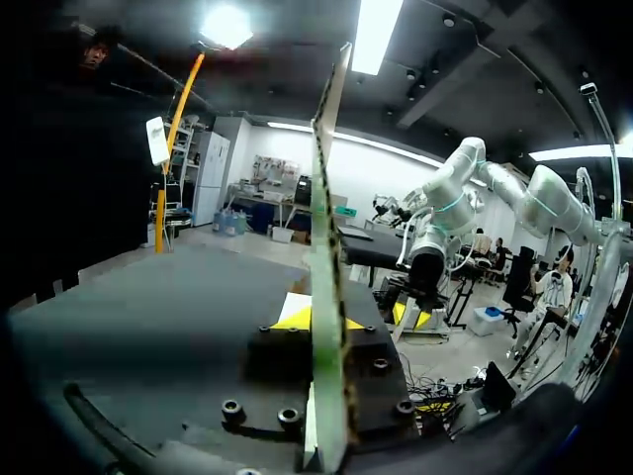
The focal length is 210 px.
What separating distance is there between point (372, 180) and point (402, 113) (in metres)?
1.775

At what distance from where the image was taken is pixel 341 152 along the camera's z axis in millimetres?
4707

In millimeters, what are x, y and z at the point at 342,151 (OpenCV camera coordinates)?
(581, -1917, 4703)

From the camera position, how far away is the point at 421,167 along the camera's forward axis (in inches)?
186.40

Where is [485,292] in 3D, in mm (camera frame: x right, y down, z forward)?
(3537, 1274, 3250)

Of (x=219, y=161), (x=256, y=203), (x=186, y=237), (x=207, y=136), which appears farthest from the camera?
(x=256, y=203)

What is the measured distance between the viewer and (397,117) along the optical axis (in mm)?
3820

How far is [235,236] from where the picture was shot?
12.283ft

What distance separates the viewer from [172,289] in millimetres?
378

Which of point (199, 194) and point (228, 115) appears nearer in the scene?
point (199, 194)

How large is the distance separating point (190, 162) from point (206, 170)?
0.430m

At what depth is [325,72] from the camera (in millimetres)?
2912

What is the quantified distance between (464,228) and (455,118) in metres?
4.281

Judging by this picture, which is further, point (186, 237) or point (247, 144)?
point (247, 144)

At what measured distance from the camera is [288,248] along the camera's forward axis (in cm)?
372.5

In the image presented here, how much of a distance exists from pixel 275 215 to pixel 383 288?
306.5 cm

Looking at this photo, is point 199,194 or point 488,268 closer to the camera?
point 488,268

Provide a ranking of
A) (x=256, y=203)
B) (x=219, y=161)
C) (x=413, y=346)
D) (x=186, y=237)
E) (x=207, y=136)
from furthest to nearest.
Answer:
(x=256, y=203), (x=219, y=161), (x=207, y=136), (x=186, y=237), (x=413, y=346)

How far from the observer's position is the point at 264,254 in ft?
10.301

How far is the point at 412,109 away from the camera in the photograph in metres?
3.001

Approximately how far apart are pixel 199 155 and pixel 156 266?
3.760 m

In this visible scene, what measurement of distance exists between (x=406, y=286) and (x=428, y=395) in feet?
3.886

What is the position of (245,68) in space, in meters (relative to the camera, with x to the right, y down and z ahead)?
(-1.360, -3.073, 2.856)
